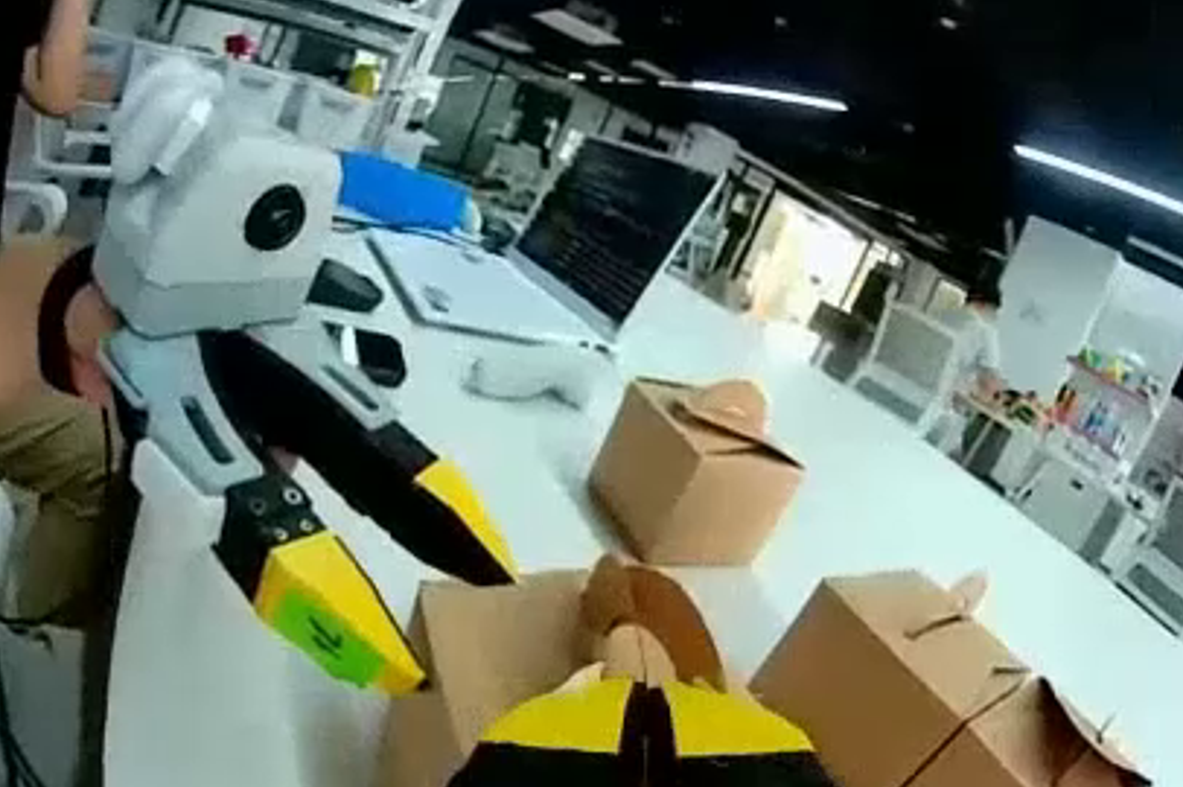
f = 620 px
Operator: Any idea how wide the box seen at 689,479 is? No need to be exact. Answer in a sentence.
Robot: The real width of the box seen at 689,479 is roughly 0.14 metres.
Operator: Distance of the laptop from the lens? No need to be exact. Answer in a sentence.
Robot: From the viewpoint of this photo, the laptop is 0.81 metres away.
